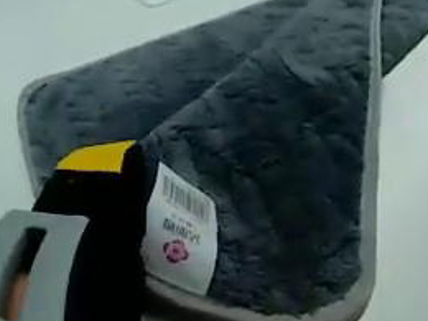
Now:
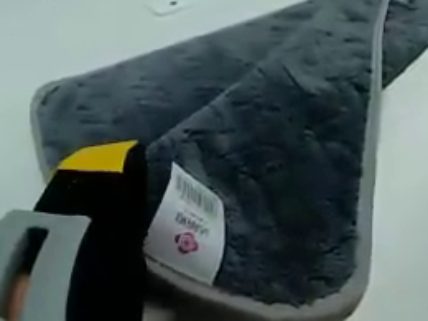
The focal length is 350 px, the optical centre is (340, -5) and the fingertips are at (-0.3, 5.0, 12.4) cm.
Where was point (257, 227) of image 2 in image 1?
[254, 230]
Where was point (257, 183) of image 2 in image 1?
[253, 181]
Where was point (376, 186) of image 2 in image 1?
[379, 181]
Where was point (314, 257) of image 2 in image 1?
[316, 261]
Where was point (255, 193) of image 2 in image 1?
[251, 192]
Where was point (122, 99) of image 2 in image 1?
[111, 95]
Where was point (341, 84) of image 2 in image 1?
[340, 74]
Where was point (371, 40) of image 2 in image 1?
[368, 26]
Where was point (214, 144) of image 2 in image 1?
[206, 140]
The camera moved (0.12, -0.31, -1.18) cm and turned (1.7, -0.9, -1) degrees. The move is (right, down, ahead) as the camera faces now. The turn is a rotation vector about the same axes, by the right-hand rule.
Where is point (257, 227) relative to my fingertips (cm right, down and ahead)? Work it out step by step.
Same point in image 1: (254, 230)
Lens distortion: too large to triangulate
Depth ~ 13.3 cm
Right of the camera ~ -3.9 cm
Down from the camera ~ 10.8 cm
Offset = (right, down, depth) - fingertips = (-3.9, 10.8, 13.3) - (-0.3, 5.0, 12.4) = (-3.6, 5.8, 0.9) cm
Between the fingers? no
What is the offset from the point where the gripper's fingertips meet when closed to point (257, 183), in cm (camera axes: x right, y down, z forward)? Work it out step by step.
Same point in image 1: (253, 181)
Lens distortion: too large to triangulate
Depth ~ 15.8 cm
Right of the camera ~ -4.3 cm
Down from the camera ~ 9.7 cm
Offset = (right, down, depth) - fingertips = (-4.3, 9.7, 15.8) - (-0.3, 5.0, 12.4) = (-4.0, 4.7, 3.4) cm
Between the fingers? no
